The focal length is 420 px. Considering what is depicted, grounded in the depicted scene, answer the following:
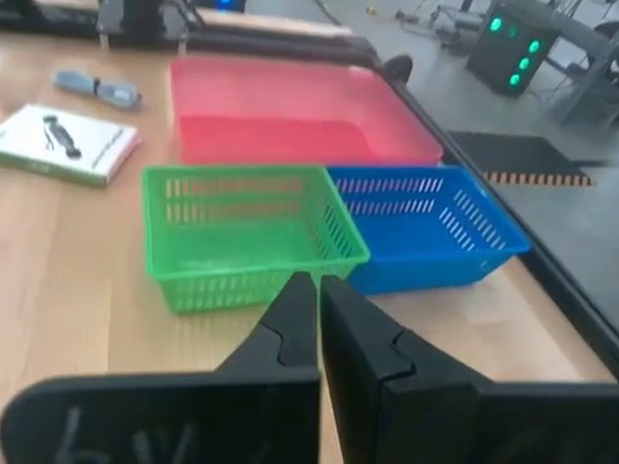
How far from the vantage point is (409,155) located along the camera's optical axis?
18.45 inches

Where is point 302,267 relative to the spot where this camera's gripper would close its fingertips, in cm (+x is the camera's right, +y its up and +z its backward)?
(-0.8, -0.6, -17.2)

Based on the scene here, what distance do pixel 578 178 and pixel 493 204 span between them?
2.792 m

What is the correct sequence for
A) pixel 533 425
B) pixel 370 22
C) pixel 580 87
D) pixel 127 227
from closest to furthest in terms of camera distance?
pixel 533 425, pixel 127 227, pixel 580 87, pixel 370 22

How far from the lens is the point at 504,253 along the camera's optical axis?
351 millimetres

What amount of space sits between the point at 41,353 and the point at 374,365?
265 millimetres

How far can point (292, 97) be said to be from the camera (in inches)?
20.69

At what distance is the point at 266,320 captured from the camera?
0.247 ft

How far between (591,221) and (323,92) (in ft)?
8.015

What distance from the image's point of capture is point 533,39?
10.656 ft

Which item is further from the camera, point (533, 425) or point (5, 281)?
point (5, 281)

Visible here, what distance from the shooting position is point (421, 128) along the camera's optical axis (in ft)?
1.479

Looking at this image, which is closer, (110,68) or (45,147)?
(45,147)

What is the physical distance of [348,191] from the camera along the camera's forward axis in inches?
15.69

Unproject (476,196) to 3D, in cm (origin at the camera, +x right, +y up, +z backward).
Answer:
(15.7, 3.4, -40.3)

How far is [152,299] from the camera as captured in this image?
30.0 centimetres

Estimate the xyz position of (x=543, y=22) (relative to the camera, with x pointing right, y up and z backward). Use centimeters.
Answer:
(177.1, 159.3, -324.4)

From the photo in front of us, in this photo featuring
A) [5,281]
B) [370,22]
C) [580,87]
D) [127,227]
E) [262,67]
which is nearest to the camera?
[5,281]

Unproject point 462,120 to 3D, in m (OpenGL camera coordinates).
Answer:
(1.076, 0.792, -3.010)

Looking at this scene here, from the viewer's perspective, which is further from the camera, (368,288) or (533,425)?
(368,288)

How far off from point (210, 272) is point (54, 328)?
0.371ft

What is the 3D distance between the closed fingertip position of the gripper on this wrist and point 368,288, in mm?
238

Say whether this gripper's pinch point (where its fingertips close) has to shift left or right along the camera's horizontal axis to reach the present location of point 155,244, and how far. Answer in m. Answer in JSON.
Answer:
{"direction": "left", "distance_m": 0.114}

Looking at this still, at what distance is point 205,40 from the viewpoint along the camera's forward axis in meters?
0.624

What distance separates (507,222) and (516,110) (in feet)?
11.363

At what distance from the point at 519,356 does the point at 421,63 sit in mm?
3758

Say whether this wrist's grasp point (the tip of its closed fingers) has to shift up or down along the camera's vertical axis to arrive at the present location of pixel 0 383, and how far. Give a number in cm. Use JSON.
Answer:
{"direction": "down", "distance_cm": 7.2}
